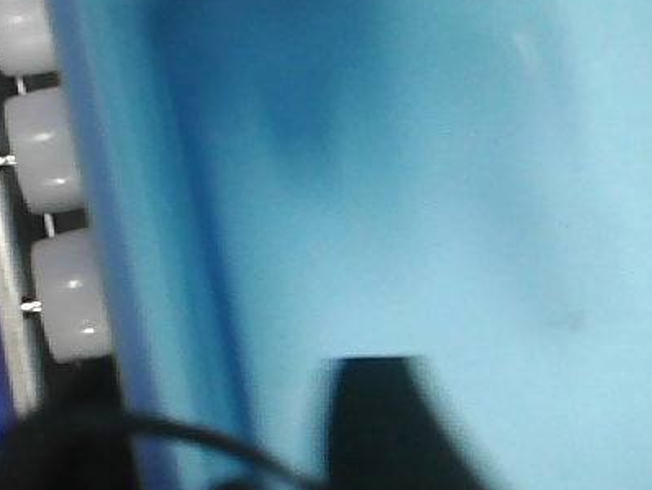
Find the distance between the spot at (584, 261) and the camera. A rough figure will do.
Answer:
About 8 in.
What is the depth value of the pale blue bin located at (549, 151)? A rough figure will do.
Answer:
8 in or so.
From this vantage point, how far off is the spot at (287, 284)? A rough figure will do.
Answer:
Roughly 8 in.
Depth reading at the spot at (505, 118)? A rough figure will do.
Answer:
That's 8 in.
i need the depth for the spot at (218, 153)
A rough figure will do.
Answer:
8 in from the camera.
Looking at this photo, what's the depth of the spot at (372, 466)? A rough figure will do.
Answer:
3 in, roughly.
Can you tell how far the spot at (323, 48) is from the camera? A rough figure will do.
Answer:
Around 8 in.
